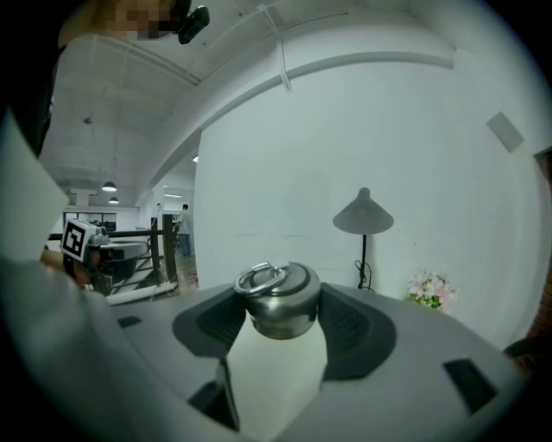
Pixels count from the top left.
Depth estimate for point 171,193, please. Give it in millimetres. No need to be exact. 3837 mm.
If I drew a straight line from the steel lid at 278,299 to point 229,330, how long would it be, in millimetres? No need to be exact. 38 mm.
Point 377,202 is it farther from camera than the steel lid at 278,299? Yes.
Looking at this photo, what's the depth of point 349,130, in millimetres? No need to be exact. 516 mm.
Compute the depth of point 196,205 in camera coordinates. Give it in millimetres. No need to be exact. 1115 mm.
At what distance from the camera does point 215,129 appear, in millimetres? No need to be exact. 1045 mm.
